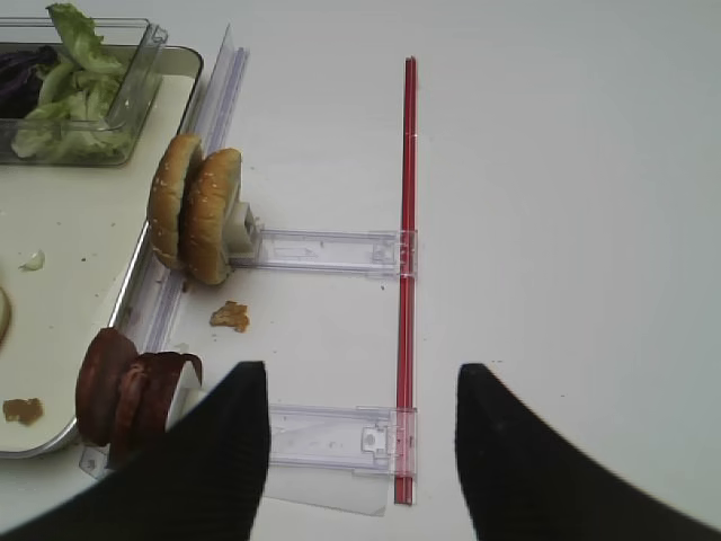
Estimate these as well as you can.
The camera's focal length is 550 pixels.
How far forward must the end effector still travel before its fingertips draw even with the crumb near (231, 315)?
a: 9.1 inches b: 5.4 inches c: 3.2 inches d: 1.9 inches
a
Where's the crumb near (231, 315) relative to the claw, left or right?
a: right b: left
b
